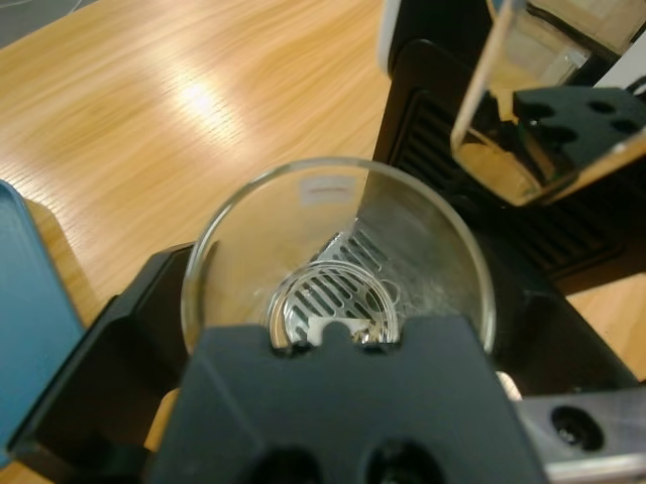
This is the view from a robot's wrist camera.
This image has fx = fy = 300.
How much more depth does the point at (52, 255) have than the point at (586, 268) in inches?
=> 3.7 in
At what distance from the camera does the point at (48, 350) appear in inches?
=> 6.1 in
Depth estimate for the point at (113, 77), please. Measure in inches.
=> 8.9 in
Estimate how far from the lens the point at (81, 298) is. Measure in inches.
=> 6.6 in
How far is the point at (192, 96) from me, looking through this camera in inches?
=> 8.8 in
Say how far the point at (192, 96) is from the point at (81, 298). Measure in inches.
=> 6.3 in
Please compute the straight-line distance between the point at (52, 255) and the point at (113, 77). Measure in inches.
=> 5.8 in
How far apart are the point at (34, 284) and the point at (48, 350) in real space, point to point in inches?
=> 1.6 in
